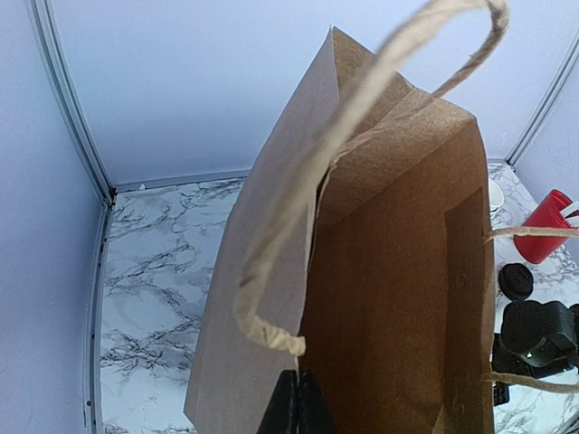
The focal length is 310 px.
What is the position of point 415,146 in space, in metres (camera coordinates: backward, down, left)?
(-0.199, -0.054, -0.085)

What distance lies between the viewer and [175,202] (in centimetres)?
58.9

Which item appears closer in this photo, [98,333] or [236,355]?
[236,355]

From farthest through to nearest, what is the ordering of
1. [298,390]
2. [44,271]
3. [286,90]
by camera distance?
[286,90]
[44,271]
[298,390]

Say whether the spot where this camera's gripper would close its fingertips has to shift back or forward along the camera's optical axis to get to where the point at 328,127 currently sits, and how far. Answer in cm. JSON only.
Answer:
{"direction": "forward", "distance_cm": 2.8}

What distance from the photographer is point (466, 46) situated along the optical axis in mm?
513

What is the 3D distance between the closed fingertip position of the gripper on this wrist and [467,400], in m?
0.118

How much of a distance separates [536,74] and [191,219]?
0.949 meters

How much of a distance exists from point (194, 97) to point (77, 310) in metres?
0.443

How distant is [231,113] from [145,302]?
0.381 metres

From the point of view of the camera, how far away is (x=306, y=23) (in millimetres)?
446

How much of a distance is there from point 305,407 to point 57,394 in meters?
0.470

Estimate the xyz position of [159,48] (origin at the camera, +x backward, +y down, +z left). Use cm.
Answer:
(-42.0, -29.2, 22.7)

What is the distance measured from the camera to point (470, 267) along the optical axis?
0.534 feet

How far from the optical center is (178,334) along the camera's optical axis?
430 millimetres

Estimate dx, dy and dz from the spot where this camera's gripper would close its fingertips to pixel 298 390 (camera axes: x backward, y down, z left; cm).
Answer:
(1.5, -0.6, 0.0)

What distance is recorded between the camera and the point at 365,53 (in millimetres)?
152

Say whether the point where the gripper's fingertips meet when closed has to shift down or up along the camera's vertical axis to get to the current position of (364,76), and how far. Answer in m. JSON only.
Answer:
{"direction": "up", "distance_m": 0.132}

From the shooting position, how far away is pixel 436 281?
18.3 centimetres

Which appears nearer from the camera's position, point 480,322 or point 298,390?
point 298,390

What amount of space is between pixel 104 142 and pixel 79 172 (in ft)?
0.265

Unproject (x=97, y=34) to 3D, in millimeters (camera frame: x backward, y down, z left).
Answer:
(-364, -309, 325)

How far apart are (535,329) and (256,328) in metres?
0.280

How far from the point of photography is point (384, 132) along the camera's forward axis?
0.187 metres

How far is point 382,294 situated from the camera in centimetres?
21.7

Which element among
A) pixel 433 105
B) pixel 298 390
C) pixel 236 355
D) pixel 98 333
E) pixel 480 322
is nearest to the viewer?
pixel 298 390

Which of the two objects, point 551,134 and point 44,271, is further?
point 551,134
